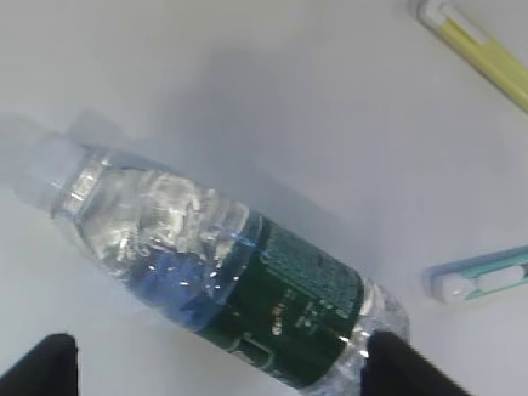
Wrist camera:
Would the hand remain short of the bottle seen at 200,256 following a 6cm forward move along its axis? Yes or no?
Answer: yes
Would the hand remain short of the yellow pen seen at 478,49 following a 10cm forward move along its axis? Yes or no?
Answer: yes
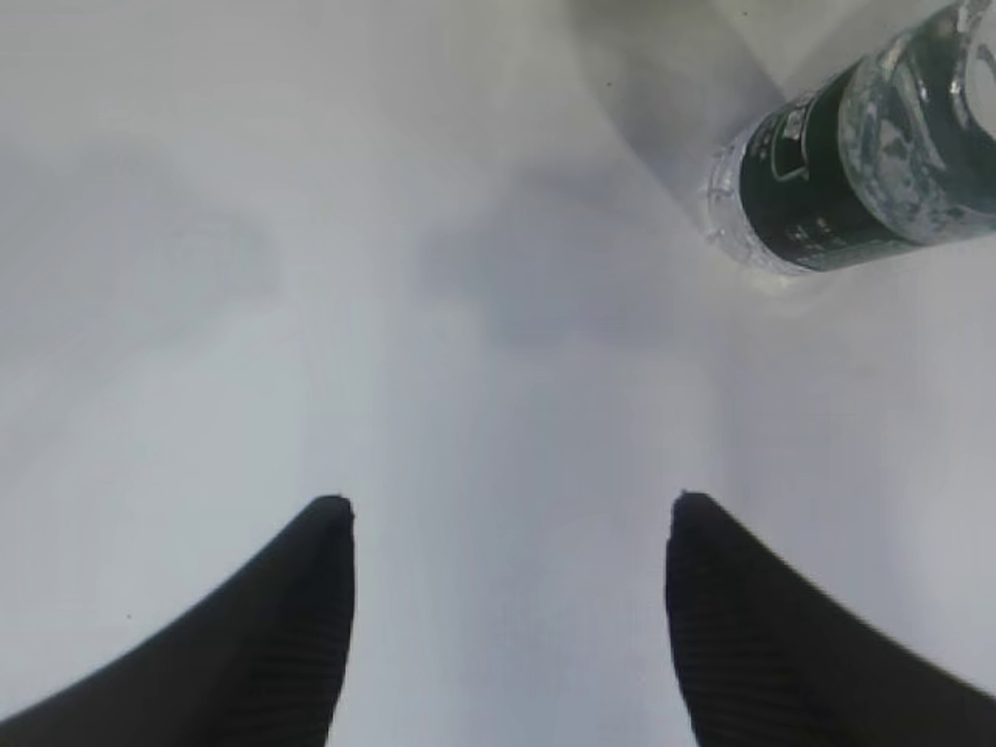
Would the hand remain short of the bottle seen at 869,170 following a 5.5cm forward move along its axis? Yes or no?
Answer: yes
